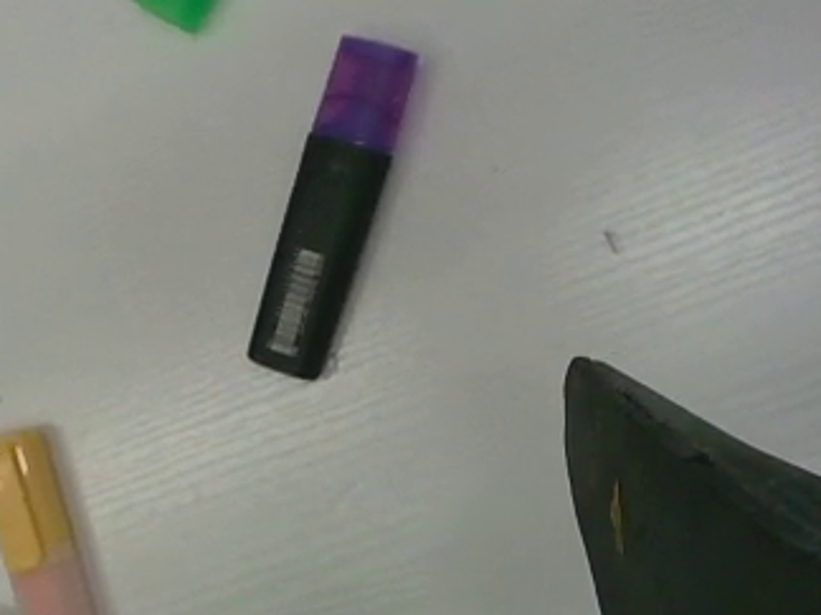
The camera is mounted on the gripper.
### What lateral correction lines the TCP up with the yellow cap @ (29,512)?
left 8.3 cm

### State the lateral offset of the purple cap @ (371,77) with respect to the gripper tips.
right 2.5 cm

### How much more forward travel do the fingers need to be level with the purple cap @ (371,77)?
~15.4 cm

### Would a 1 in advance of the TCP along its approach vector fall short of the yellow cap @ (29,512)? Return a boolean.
true

